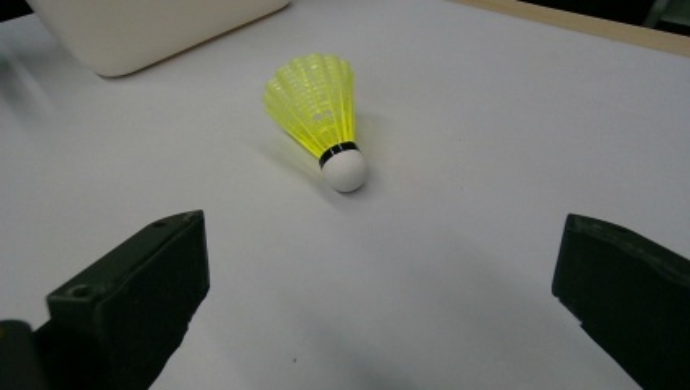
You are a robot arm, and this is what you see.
Question: Depth reading at the spot at (347, 67) in cm? Leave out the unit.
Answer: 22.6

Question: I want to know how far the spot at (78, 69) is from the spot at (264, 60). Report lengths in cm. Leave out the unit.
Answer: 19.7

Question: Can you tell me which is farther away, the spot at (264, 60) or the spot at (287, 220)?
Answer: spot at (264, 60)

Question: Depth-wise, which is further back, the spot at (459, 99) or the spot at (78, 69)?
Answer: spot at (78, 69)

Question: Next, the distance between the spot at (31, 147) and the spot at (459, 99). Report lengths in cm. Leave out the unit.
Answer: 33.9

Question: Please compute the straight-line distance between the spot at (384, 236) and the spot at (347, 67). Report lengths in cm. Leave out the unit.
Answer: 11.1

